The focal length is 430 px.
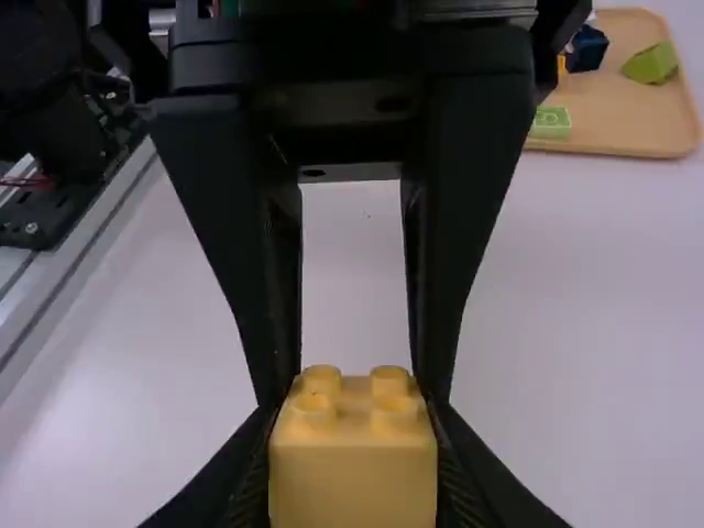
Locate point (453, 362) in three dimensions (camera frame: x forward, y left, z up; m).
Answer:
(0.096, -0.022, -0.021)

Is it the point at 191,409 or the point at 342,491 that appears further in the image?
the point at 191,409

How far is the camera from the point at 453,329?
3.67 inches

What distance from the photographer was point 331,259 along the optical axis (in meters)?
0.353

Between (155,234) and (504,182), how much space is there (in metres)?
0.374

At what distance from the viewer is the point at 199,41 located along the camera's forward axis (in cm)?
8.0

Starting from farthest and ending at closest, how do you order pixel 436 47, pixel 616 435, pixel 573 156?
pixel 573 156
pixel 616 435
pixel 436 47

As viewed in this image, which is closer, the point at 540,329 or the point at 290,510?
the point at 290,510

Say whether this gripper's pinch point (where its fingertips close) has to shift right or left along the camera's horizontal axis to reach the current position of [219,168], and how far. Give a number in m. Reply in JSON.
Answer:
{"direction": "left", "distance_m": 0.026}

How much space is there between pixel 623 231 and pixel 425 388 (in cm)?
31.6

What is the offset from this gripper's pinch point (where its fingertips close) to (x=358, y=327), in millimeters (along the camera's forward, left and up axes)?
(219, -3, -7)

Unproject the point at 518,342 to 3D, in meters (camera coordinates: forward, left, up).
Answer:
(0.293, -0.113, -0.050)

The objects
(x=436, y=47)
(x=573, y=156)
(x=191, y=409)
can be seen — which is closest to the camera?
(x=436, y=47)

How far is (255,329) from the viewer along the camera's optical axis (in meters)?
0.092

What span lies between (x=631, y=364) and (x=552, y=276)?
0.257ft

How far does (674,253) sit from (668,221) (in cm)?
3.2

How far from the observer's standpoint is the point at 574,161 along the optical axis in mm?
389

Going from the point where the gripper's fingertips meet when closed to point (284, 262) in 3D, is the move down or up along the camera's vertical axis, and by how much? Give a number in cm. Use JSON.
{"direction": "up", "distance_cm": 3.7}

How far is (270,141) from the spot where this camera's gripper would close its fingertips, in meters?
0.068

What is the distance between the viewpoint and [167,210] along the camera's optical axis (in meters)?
0.411

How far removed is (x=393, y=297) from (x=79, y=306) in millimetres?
258

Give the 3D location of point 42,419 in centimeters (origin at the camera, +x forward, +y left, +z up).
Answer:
(29.7, 21.7, -10.5)

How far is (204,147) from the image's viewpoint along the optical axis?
0.266ft

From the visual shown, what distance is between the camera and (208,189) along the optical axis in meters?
0.084

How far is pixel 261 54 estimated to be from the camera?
8.0cm

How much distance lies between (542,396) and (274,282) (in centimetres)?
23.7
